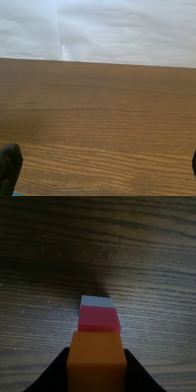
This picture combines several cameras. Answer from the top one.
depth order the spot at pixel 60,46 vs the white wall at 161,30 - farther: spot at pixel 60,46
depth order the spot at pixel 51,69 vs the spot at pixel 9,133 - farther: spot at pixel 51,69
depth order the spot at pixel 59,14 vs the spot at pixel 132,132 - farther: spot at pixel 59,14
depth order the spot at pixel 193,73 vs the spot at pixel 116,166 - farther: spot at pixel 193,73
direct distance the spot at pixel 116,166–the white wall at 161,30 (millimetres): 452
